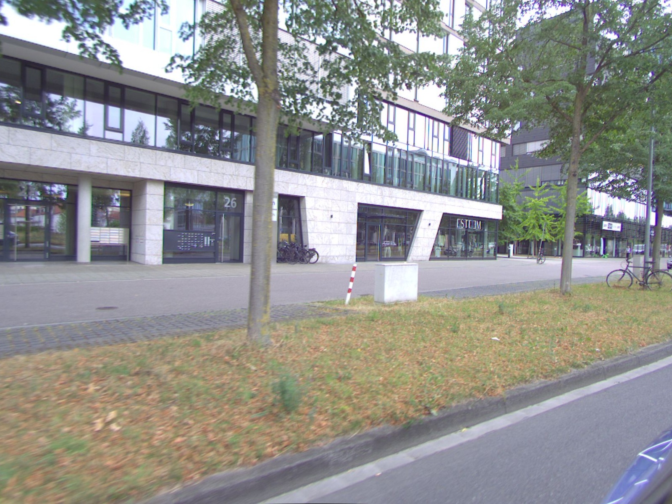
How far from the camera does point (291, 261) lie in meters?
20.6

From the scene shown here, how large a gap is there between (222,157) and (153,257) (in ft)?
17.5

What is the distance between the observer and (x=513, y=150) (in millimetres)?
55852

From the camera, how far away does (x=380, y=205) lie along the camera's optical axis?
25992 millimetres

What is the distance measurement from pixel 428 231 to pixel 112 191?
1962 centimetres

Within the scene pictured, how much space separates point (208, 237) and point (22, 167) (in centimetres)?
738

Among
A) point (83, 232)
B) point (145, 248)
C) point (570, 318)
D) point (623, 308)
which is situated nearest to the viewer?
point (570, 318)

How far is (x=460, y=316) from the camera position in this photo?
303 inches

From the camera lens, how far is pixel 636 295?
11718 mm

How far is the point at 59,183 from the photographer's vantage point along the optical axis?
16.7 m

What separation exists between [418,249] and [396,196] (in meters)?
4.04

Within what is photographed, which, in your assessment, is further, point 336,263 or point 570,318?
point 336,263

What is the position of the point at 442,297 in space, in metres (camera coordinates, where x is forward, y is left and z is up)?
(10.41, -2.60, -1.08)

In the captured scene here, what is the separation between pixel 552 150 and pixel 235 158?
13.0 meters

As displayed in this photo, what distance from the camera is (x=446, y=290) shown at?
42.3ft

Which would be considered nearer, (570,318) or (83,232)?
(570,318)

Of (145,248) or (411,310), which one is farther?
(145,248)

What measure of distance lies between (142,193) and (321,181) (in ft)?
30.0

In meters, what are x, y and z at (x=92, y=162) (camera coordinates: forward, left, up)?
(15.13, 9.11, 3.20)

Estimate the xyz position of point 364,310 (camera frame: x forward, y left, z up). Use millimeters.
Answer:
(8042, -536, -1079)

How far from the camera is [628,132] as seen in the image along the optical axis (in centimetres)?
1324

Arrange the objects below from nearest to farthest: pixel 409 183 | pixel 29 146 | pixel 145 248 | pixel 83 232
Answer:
pixel 29 146 < pixel 83 232 < pixel 145 248 < pixel 409 183

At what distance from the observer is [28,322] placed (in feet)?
21.5
